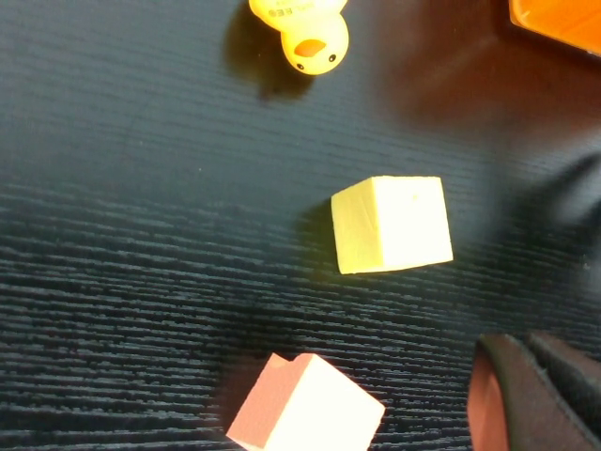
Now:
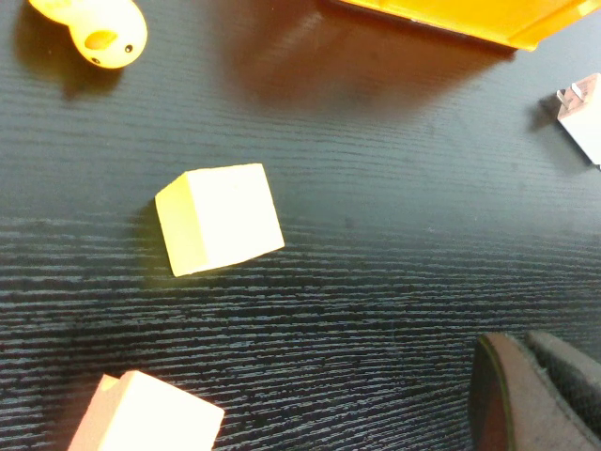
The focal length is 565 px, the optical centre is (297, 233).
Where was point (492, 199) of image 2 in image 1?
out of view
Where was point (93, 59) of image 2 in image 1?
[298, 65]
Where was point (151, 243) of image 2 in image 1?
[323, 240]
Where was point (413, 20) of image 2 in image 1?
[589, 52]
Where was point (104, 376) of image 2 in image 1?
[273, 354]
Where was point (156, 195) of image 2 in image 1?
[332, 196]
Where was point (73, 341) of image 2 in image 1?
[251, 318]
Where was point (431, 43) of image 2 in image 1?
out of view
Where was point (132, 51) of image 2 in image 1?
[335, 60]
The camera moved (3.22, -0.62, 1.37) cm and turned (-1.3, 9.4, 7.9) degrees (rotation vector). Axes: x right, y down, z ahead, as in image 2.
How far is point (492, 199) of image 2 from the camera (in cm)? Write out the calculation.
Same point in image 1: out of view, so can't triangulate
Depth by eye ≈ 39.5 cm
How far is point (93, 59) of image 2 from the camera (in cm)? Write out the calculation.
Same point in image 1: (298, 65)
Lens distortion: small
Without the rotation = (298, 65) rotated by (1.3, -9.4, -7.9) degrees = (180, 56)
Disparity in x = 180 − 93 = 87 px
Pixels from centre = 180 − 297 = -117 px
Depth = (focal length × move right − pixels from centre × move ahead) ÷ disparity = (565 × 3.22 − (-117) × 1.37) ÷ 87 = (1819.3 − (-160.29)) ÷ 87 = 1979.59 ÷ 87 = 22.8 cm
